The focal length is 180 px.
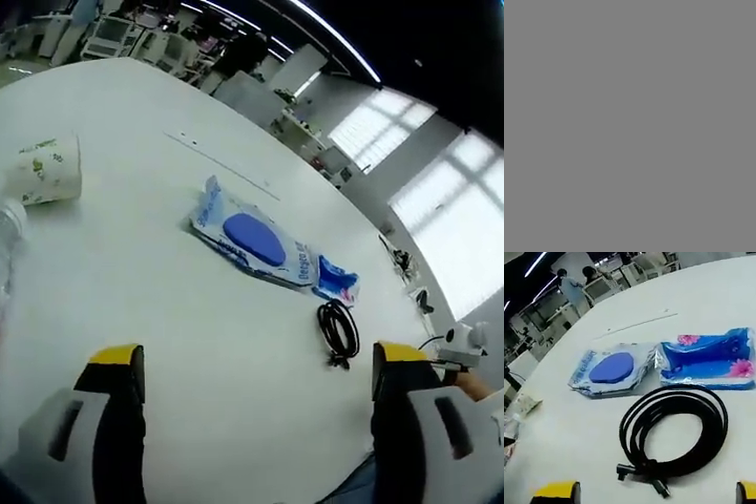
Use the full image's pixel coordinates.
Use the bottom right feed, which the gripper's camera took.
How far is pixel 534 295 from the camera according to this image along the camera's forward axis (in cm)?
452.6

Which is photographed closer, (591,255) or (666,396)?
(666,396)

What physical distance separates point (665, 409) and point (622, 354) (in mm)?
181

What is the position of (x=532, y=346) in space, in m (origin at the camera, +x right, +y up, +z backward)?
(-2.698, 0.941, -4.529)

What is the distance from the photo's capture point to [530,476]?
272 millimetres

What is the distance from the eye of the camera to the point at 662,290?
0.627 meters

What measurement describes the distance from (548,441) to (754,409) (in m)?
0.342

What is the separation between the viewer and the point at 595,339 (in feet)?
1.896

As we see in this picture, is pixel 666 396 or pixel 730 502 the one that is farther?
pixel 666 396

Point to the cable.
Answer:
(671, 429)

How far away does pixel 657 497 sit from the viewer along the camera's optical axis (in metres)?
0.145

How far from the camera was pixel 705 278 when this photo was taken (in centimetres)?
53.7

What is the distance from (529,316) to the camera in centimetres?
463.2

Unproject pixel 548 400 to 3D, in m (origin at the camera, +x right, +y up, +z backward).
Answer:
(-0.219, -0.053, -0.453)

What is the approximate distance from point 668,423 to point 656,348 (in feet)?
0.398

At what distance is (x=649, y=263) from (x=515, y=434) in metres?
2.733

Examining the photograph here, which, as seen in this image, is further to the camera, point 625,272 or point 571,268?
point 571,268

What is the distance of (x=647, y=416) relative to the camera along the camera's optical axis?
0.691ft
